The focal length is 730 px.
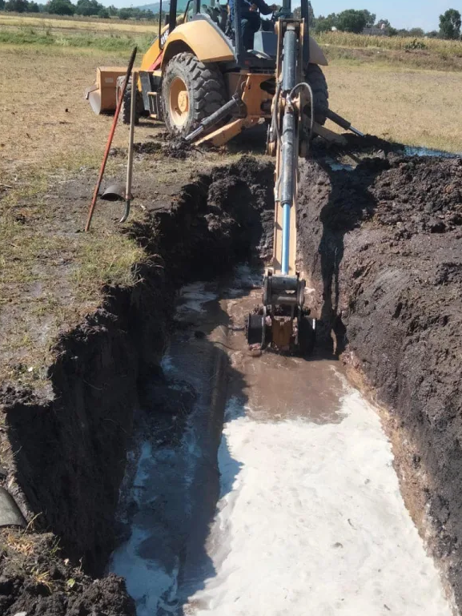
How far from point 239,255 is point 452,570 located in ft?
18.4

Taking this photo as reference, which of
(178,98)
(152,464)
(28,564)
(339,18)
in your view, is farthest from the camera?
(339,18)

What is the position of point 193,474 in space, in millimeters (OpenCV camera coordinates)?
(-264, 1187, 5310)

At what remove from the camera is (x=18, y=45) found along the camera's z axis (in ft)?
105

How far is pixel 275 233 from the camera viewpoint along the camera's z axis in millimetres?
6762

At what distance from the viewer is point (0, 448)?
3829mm

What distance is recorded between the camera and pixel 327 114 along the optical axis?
10373 millimetres

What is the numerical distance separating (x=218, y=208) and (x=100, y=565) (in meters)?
5.53

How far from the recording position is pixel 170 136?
1141 cm

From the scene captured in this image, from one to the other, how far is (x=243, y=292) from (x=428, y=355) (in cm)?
347

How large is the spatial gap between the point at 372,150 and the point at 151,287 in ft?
19.1

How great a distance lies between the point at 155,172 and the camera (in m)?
9.33

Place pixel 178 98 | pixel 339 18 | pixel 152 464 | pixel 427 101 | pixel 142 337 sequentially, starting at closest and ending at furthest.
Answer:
pixel 152 464
pixel 142 337
pixel 178 98
pixel 427 101
pixel 339 18

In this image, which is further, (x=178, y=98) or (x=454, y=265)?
(x=178, y=98)

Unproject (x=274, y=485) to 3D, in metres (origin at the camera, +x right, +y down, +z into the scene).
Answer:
(0.31, 1.23, 5.15)

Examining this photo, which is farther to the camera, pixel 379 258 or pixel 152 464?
pixel 379 258

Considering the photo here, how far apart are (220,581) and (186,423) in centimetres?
170

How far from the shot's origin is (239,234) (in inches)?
367

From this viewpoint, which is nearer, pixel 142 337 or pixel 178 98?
pixel 142 337

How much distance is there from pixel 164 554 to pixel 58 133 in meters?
9.02

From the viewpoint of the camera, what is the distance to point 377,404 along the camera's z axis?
239 inches

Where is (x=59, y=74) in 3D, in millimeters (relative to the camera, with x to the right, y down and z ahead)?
(-5269, -7207, 22413)

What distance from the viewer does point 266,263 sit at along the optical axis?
367 inches
